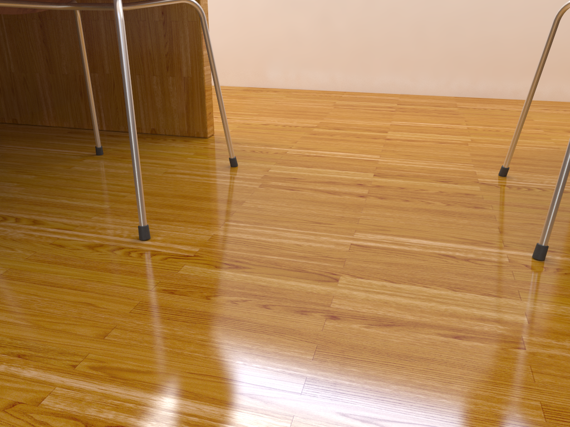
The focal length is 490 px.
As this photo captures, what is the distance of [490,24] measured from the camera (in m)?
1.95

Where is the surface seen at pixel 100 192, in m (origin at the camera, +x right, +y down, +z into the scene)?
(-0.37, -0.04, 1.00)

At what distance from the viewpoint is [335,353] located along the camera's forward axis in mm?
537

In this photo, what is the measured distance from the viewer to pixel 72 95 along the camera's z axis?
1.47m

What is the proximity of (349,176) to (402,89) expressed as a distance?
1186 mm

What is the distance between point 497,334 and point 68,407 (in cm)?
46

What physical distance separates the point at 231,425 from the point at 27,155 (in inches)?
41.4

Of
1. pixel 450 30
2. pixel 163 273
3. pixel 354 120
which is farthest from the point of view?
pixel 450 30

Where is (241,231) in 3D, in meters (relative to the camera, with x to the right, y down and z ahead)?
(-0.07, 0.03, 0.83)

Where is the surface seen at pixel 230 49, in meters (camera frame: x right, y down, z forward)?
(-0.25, -0.75, 2.26)

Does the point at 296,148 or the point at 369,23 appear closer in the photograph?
the point at 296,148

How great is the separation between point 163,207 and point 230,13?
1550mm

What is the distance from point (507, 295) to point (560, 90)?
1.67 metres

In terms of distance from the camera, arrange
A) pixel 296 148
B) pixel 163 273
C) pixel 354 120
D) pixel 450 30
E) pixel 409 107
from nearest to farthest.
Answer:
pixel 163 273
pixel 296 148
pixel 354 120
pixel 409 107
pixel 450 30

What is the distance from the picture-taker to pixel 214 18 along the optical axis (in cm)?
223

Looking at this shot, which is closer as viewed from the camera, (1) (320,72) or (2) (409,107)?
(2) (409,107)

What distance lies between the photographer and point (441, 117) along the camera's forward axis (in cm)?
170

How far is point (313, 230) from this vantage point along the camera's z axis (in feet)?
2.73

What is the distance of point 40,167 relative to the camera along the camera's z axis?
1150 millimetres

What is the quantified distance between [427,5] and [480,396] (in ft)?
6.09

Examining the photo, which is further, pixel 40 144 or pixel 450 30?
pixel 450 30

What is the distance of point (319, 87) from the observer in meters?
2.22

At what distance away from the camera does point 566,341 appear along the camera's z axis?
559mm
